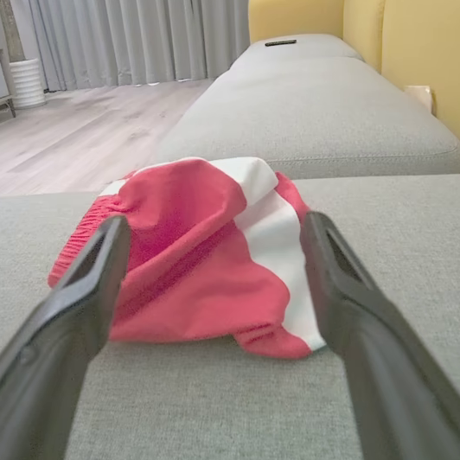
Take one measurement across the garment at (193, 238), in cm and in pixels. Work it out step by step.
True size ~ 10.4 cm
Edge pixels: (183, 341), (202, 159)
Apparent size = sqrt((202 - 183)**2 + (341 - 159)**2) = 183 px
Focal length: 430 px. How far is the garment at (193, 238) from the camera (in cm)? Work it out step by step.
Depth = focal length * true size / apparent size = 430 * 10.4 / 183 = 24.4 cm
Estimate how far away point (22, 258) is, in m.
0.380
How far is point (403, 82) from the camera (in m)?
1.211
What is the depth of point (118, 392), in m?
0.239
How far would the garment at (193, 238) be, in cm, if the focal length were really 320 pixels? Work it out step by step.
Depth = focal length * true size / apparent size = 320 * 10.4 / 183 = 18.2 cm
